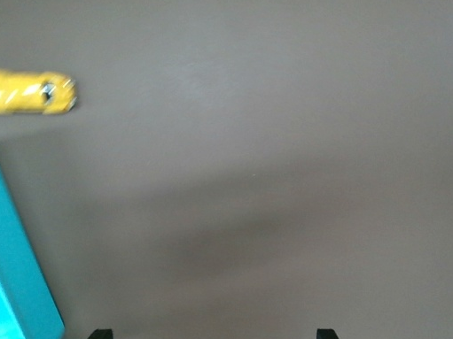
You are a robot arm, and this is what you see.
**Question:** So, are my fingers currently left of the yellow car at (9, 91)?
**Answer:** No

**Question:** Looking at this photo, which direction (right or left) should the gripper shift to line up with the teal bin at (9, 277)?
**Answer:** Left

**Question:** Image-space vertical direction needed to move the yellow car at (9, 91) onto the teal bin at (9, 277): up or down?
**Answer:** Down

